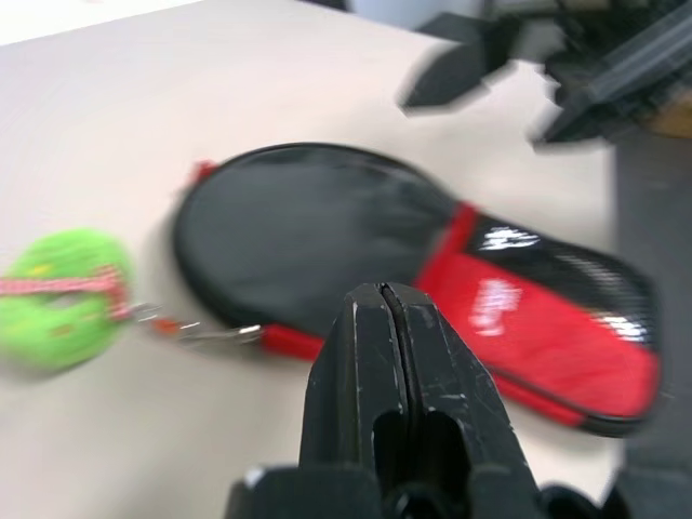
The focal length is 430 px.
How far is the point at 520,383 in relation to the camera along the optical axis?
0.600 ft

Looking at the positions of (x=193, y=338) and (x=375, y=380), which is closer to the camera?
(x=375, y=380)

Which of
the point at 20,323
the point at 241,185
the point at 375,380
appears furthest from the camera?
the point at 241,185

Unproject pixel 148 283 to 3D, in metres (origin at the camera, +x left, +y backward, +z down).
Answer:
(0.103, -0.223, 0.011)

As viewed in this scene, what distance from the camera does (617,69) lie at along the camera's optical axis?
14.7cm

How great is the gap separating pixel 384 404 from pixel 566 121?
0.491 ft

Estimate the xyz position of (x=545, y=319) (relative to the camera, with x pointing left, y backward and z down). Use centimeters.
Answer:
(-9.8, -20.6, 2.8)

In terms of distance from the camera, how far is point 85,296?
0.199 m

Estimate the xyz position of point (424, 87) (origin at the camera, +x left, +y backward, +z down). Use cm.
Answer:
(-4.4, -23.3, -9.7)

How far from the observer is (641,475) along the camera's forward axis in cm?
5.1

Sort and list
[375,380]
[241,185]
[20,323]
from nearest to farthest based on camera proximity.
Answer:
[375,380] < [20,323] < [241,185]

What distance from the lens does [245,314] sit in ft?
0.662

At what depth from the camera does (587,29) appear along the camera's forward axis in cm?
16.8

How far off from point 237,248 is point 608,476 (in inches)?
8.05

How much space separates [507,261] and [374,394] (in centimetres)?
19.2

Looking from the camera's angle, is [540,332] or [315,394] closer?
[315,394]

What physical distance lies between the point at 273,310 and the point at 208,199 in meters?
0.099

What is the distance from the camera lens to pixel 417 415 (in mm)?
62

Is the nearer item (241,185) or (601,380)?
(601,380)

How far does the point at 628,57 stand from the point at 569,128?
2.9 centimetres

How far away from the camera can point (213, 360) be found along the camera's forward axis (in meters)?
0.196

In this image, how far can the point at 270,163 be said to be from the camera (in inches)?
11.74

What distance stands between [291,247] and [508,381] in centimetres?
13.0
